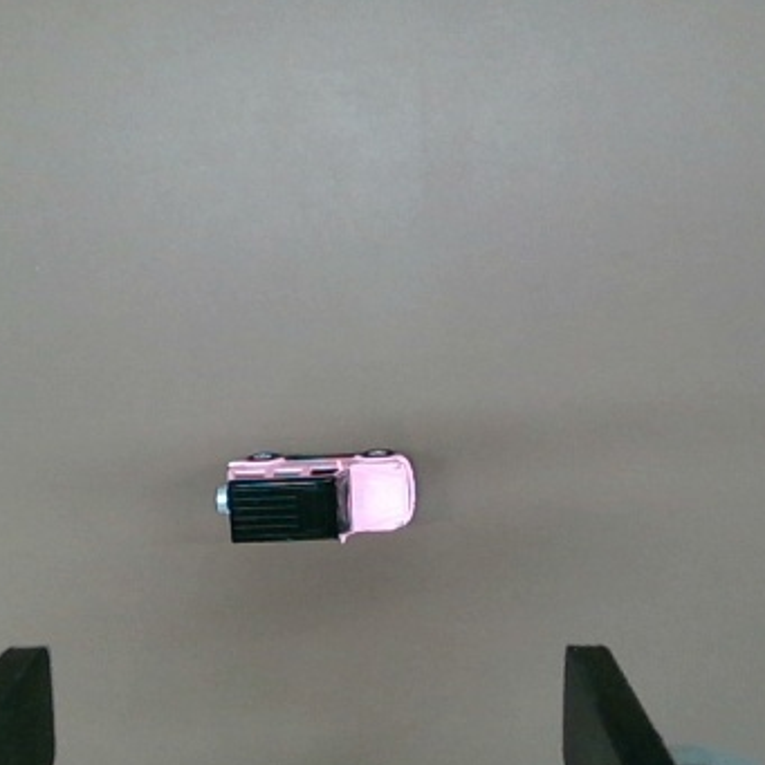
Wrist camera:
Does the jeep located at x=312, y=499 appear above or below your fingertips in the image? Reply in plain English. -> The jeep located at x=312, y=499 appears above the fingertips in the image.
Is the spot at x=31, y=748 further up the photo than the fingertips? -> No.
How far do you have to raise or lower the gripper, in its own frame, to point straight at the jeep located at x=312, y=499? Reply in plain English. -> In the gripper's frame, the vertical correction needed to align with the jeep located at x=312, y=499 is 0.076 m down.
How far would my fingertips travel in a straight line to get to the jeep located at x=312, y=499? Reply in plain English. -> Right now, the jeep located at x=312, y=499 is 0.397 m from the gripper tips.
